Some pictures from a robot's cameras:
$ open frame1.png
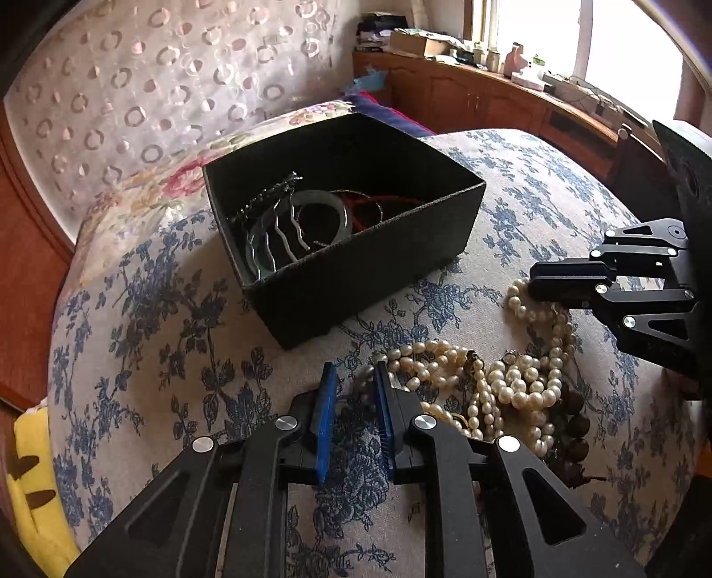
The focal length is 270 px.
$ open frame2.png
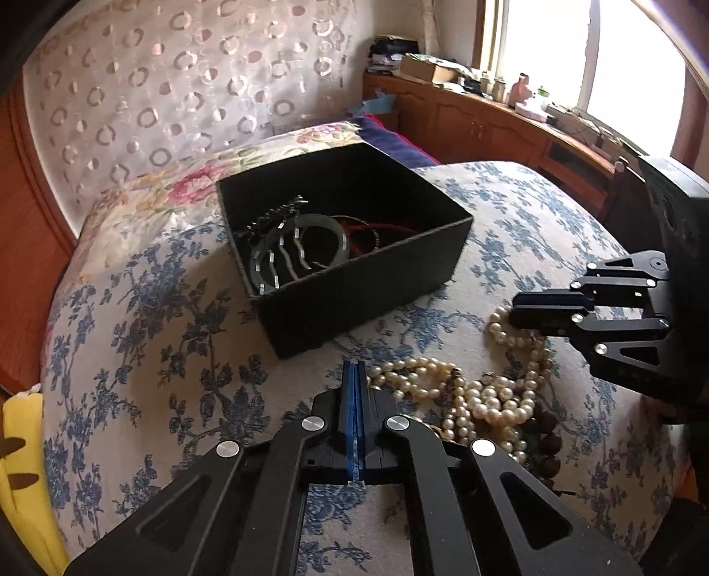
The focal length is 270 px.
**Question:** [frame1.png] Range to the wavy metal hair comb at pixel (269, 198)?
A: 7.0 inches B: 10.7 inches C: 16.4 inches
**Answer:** A

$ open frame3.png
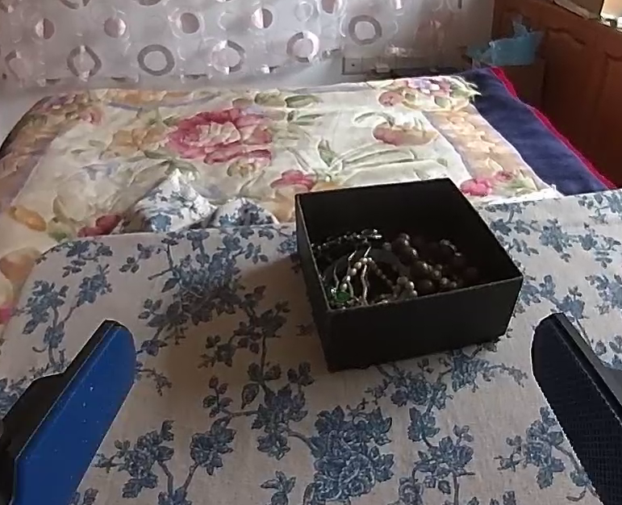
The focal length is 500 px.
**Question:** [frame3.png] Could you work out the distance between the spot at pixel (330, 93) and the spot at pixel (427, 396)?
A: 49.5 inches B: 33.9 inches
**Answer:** A

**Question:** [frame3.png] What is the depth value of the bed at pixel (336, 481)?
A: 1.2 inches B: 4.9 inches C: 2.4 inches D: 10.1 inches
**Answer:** D

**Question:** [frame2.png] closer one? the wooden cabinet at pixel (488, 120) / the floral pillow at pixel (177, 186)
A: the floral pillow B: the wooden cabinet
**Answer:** A

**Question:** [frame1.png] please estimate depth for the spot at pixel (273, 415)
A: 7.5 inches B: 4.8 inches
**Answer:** B

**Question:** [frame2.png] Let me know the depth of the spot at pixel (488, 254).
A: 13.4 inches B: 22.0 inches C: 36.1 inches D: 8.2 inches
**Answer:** D

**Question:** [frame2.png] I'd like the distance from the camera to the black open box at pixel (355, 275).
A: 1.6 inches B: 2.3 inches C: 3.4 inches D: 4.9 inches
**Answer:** D

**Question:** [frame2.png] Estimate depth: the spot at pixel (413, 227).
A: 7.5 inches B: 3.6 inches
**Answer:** A

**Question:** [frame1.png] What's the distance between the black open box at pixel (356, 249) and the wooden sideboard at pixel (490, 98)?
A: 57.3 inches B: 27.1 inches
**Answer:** A

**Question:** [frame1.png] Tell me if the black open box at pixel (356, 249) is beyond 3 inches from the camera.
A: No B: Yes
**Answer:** B

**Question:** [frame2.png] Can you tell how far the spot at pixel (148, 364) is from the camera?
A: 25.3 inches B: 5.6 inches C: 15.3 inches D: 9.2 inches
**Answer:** B

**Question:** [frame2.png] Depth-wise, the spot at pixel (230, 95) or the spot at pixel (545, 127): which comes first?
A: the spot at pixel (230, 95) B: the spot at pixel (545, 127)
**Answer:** B

